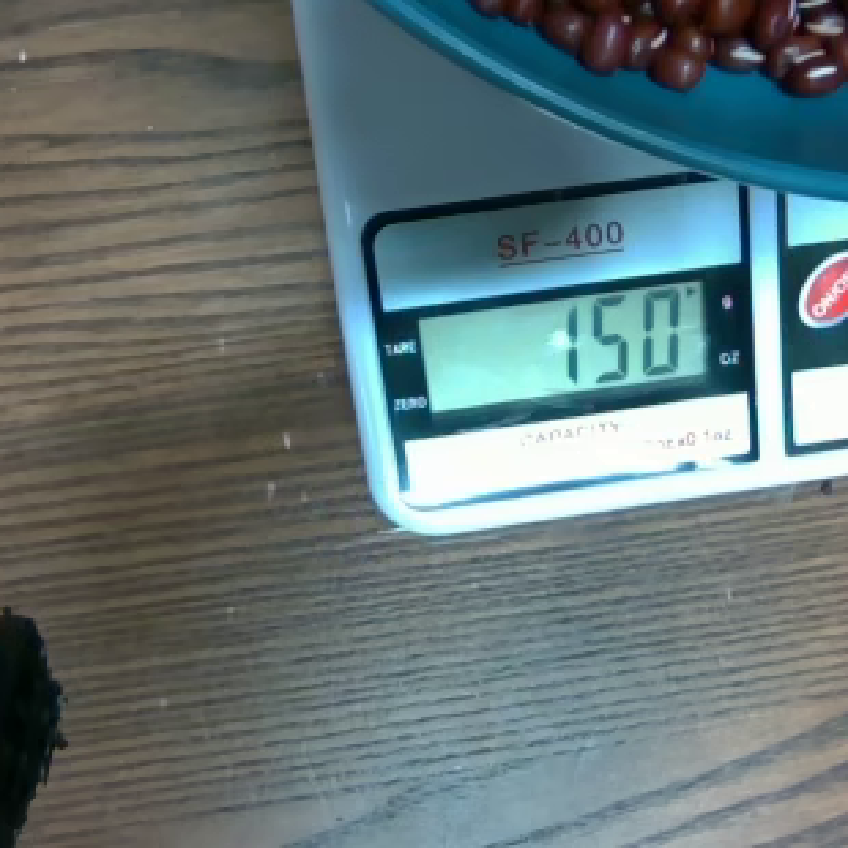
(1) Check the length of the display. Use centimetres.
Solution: 5.2 cm.
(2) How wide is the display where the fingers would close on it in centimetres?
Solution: 1.8 cm.
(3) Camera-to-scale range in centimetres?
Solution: 16.3 cm.
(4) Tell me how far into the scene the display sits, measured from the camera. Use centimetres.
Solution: 16.2 cm.
